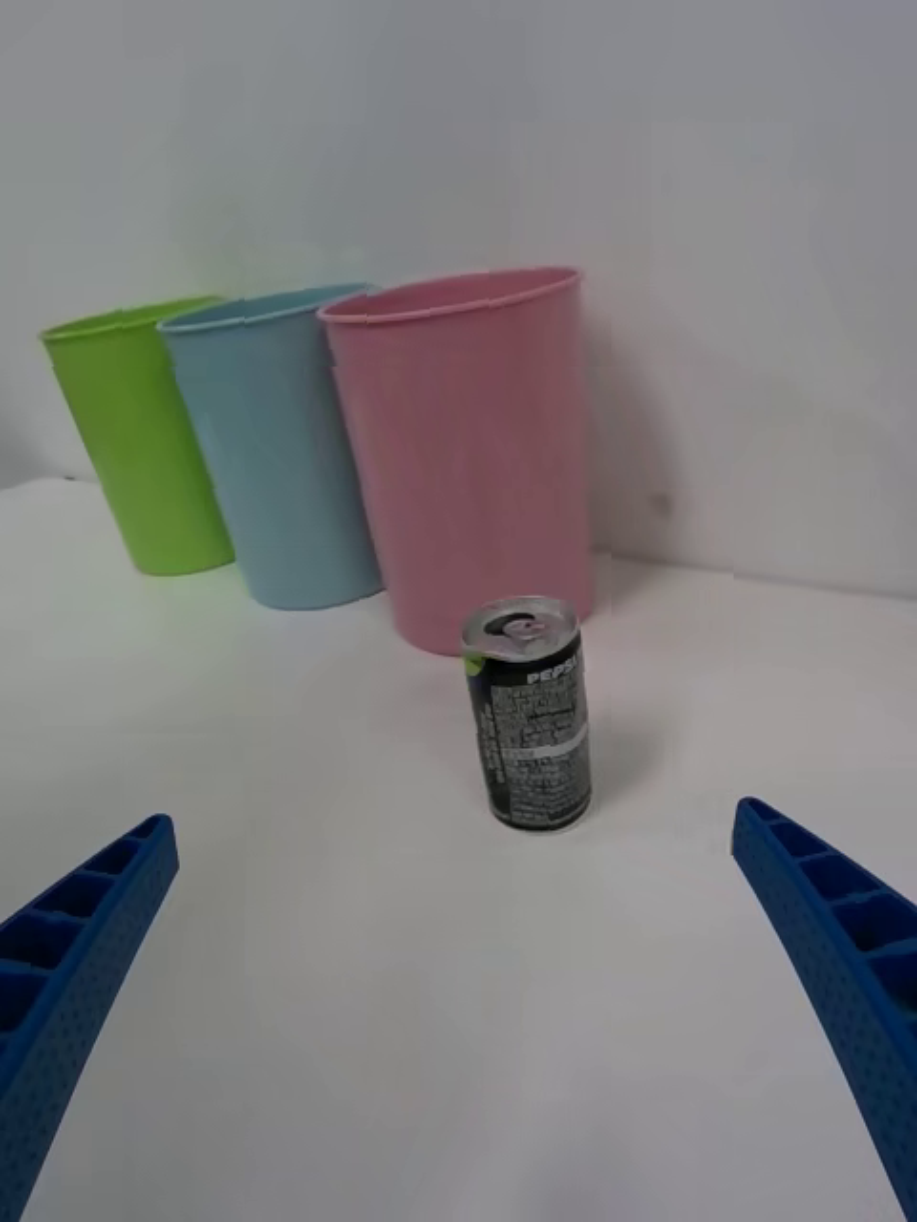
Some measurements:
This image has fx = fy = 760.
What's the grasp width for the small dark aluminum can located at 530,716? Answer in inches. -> 2.0
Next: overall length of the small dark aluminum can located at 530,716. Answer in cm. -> 11.1
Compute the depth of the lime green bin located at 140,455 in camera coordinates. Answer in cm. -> 64.0
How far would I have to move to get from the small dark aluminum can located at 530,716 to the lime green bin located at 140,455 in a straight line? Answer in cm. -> 47.0
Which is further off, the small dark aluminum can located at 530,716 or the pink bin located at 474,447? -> pink bin
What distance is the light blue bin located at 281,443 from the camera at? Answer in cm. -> 53.1
